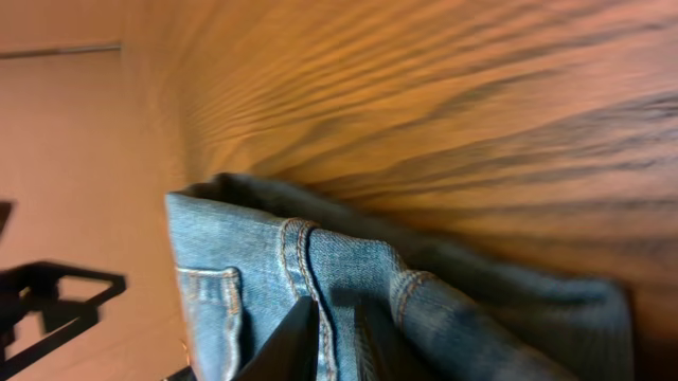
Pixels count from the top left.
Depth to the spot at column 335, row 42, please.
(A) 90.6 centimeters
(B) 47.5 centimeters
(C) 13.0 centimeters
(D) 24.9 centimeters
C
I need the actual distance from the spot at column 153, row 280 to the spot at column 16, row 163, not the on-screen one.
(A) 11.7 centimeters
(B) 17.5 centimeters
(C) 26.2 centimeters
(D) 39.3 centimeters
D
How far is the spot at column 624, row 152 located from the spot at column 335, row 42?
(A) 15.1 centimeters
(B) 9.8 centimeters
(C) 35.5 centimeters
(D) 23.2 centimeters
B
